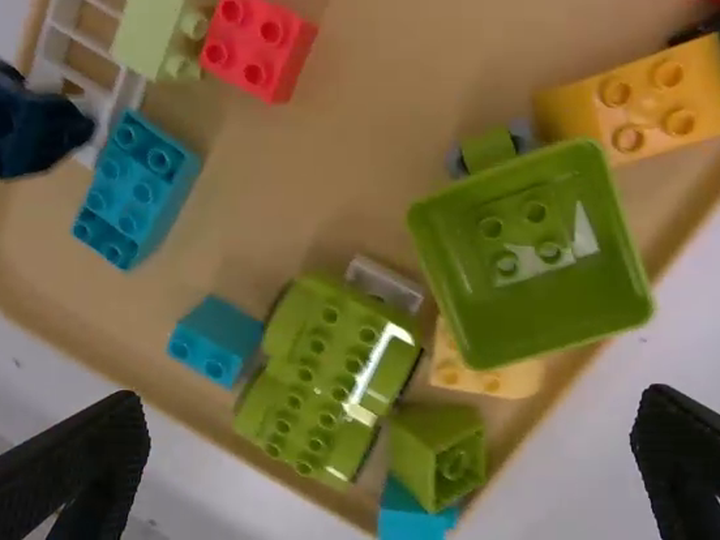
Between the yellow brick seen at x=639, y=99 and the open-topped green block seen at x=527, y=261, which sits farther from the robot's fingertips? the yellow brick
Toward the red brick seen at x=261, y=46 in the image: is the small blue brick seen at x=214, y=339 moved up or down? up
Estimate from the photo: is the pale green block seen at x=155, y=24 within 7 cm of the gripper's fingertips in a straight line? no
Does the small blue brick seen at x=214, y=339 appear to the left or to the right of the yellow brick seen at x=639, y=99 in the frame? left
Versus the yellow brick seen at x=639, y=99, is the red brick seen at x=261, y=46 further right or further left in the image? left
